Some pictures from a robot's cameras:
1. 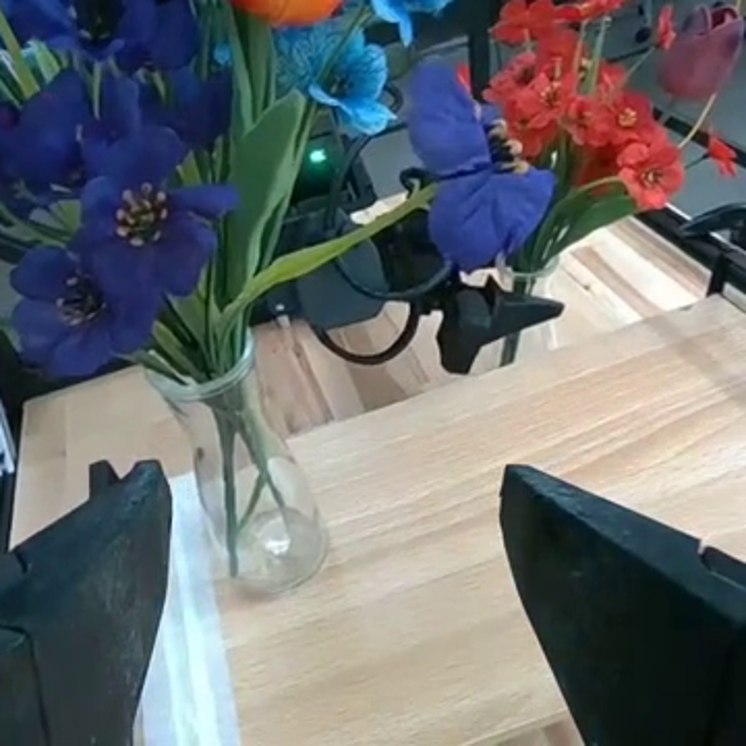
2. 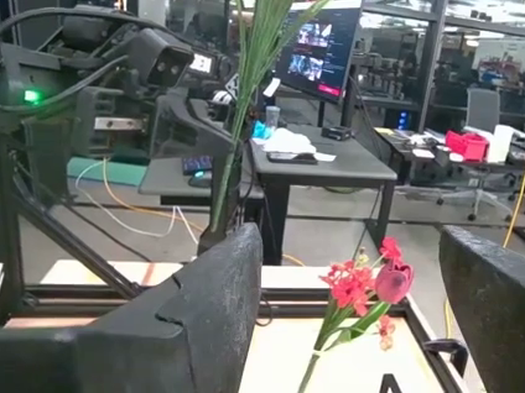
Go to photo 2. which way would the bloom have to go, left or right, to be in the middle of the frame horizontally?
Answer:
Left.
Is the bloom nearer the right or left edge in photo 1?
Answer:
Left.
